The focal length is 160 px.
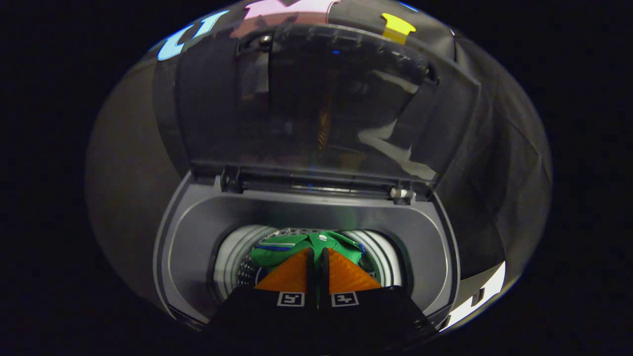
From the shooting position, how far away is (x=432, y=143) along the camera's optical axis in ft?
0.603

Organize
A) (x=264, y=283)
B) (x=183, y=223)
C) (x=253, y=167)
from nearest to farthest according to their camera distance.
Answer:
(x=264, y=283), (x=183, y=223), (x=253, y=167)

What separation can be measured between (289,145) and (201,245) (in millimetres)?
196

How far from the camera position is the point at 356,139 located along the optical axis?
0.593 feet

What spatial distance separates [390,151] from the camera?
192 millimetres

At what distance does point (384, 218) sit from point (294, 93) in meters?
0.225

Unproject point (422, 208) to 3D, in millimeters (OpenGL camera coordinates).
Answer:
(165, -44, -220)

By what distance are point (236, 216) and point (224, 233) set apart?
0.044 m

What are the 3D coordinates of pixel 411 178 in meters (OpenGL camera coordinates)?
(0.142, 0.011, -0.224)

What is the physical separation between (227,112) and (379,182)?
22.5cm

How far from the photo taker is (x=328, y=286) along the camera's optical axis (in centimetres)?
7.9

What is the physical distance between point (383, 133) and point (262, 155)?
15.0 cm

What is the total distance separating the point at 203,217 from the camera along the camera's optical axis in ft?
0.563

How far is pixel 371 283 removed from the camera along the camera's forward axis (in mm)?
79

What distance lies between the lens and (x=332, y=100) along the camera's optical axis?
0.148 meters

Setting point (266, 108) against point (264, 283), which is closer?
point (264, 283)

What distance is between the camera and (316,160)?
7.80 inches

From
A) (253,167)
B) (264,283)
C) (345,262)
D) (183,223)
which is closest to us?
(264,283)

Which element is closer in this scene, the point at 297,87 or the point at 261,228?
the point at 297,87

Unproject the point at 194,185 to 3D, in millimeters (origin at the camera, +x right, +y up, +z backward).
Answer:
(-181, -1, -183)

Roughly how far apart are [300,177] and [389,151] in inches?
4.85

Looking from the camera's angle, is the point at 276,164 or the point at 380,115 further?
the point at 276,164

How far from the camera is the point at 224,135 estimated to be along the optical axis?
16.5cm
